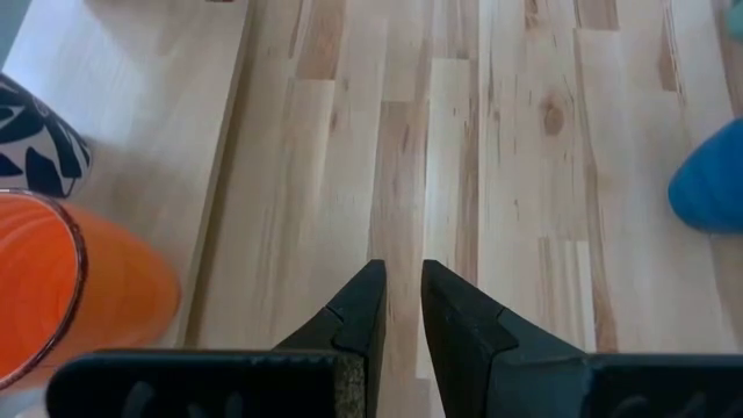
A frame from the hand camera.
Question: Suppose the robot wants the white patterned mug located at (44,151) to leave its view as fast as possible. Should it rotate the camera right or left? Answer in JSON.
Answer: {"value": "right"}

Question: If the photo were read like a map with north at the top, which of the orange mug located at (91,290) or the white patterned mug located at (44,151) would be further south? Answer in JSON.
Answer: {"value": "the orange mug"}

Question: Turning the photo upside down by flipping it top to bottom, on which side would the orange mug located at (91,290) appear, right or left? Answer in JSON.
Answer: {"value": "left"}

Question: Ranking the objects by how close they appear to the image's bottom edge, closest first, does the orange mug located at (91,290) rank above the white patterned mug located at (44,151)? Answer in JSON.
Answer: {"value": "yes"}

